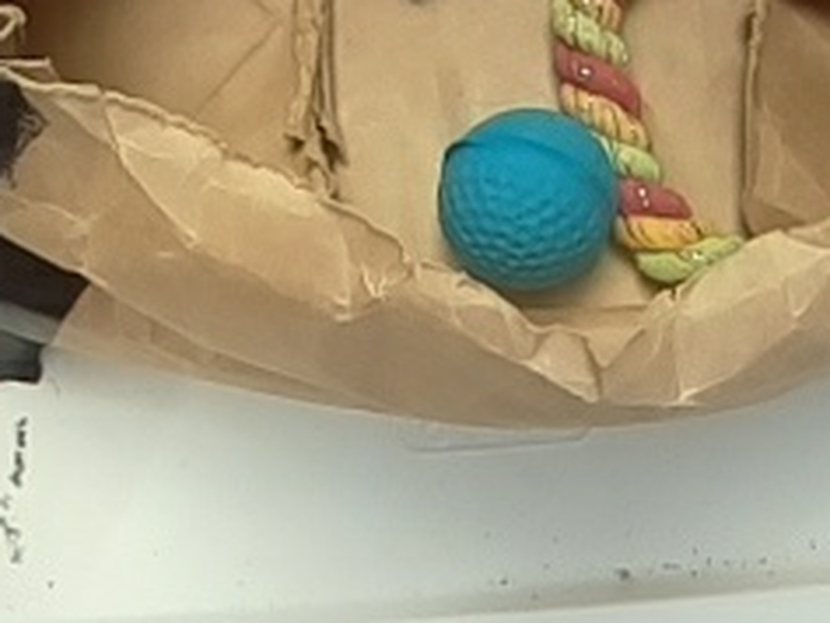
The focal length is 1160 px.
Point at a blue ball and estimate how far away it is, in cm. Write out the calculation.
Pixel: (527, 187)
Edge pixels: (527, 110), (527, 292)
Size in pixels = 292 - 110 = 182 px
True size: about 4.1 cm
Depth = focal length * true size / size in pixels = 1160 * 4.1 / 182 = 26.1 cm
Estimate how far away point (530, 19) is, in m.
0.292
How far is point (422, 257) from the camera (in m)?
0.287
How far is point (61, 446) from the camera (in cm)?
29.0
